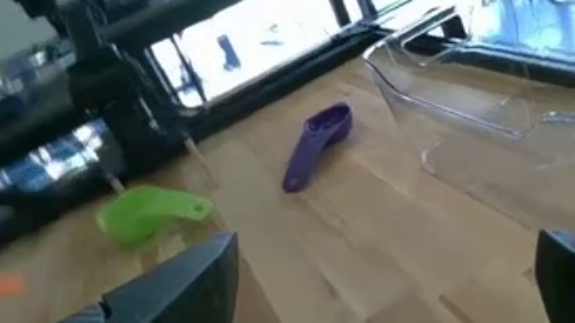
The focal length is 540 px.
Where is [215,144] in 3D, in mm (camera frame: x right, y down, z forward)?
(-92, -23, 727)

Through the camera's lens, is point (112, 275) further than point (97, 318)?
Yes

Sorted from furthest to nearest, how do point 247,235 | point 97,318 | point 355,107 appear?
point 355,107 → point 247,235 → point 97,318

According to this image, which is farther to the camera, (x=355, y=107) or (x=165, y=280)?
(x=355, y=107)

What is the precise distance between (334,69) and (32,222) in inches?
17.93

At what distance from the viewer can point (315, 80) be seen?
78.1 centimetres

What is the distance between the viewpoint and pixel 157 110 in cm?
76.0

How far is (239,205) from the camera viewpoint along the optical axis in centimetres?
54.5

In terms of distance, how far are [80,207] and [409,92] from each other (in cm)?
44.7

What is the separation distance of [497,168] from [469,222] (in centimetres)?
6.2

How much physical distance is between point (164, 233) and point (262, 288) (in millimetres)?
182

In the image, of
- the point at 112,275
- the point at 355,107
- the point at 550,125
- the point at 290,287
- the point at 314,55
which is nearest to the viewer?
the point at 290,287

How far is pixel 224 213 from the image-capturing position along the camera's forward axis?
54.3cm

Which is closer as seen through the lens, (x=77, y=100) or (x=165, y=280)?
(x=165, y=280)

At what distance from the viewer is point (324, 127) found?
0.58 m

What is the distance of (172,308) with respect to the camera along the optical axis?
75mm

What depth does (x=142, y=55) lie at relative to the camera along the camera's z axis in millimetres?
1164

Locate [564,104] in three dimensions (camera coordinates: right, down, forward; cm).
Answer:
(23.7, -4.9, 44.2)

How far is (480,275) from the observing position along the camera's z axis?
0.32 meters

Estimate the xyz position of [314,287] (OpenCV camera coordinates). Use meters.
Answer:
(0.020, 0.090, 0.387)

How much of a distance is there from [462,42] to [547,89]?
0.18 meters

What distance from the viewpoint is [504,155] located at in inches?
16.46

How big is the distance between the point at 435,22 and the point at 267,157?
0.934ft
